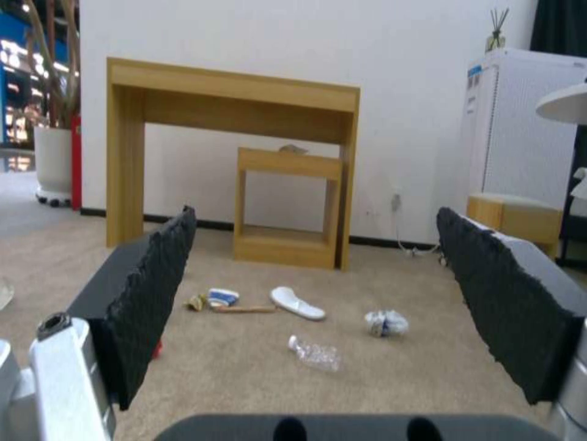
How long is the plastic bag at [384, 323] in actual size? 13.8 cm
What's the z-distance of the plastic bag at [384, 323] from the camera? 105.4 cm
